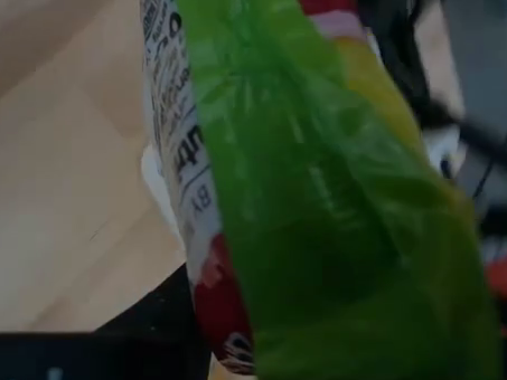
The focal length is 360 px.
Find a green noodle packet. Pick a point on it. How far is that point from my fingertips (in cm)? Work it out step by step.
Where the fingertips would meet: pixel (268, 267), depth ≈ 11.0 cm
Green noodle packet: pixel (322, 212), depth ≈ 5.4 cm
Ahead = object depth − fingertip depth = 5.4 − 11.0 = -5.6 cm
Right of the fingertips ≈ 0.3 cm
Down from the fingertips ≈ -1.8 cm
Total distance = √(ahead² + right² + down²) = √((-5.6)² + 0.3² + (-1.8)²) = 5.9 cm
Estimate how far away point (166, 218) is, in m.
0.273
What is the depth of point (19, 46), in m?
0.204
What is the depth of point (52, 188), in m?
0.224
